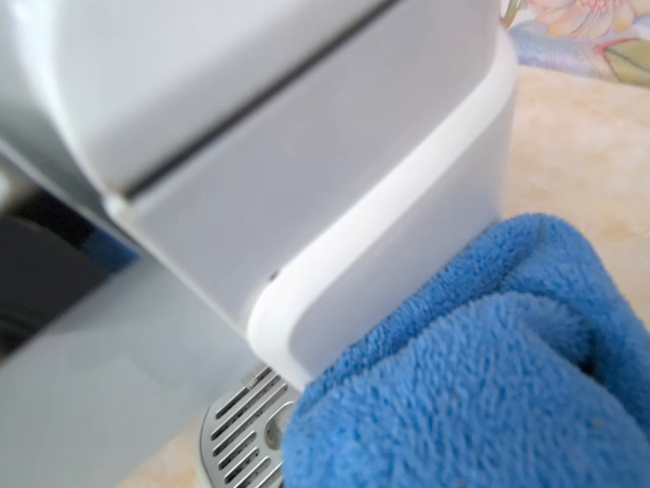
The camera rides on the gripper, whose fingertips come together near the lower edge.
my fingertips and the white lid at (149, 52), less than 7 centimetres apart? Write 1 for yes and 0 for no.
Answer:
0
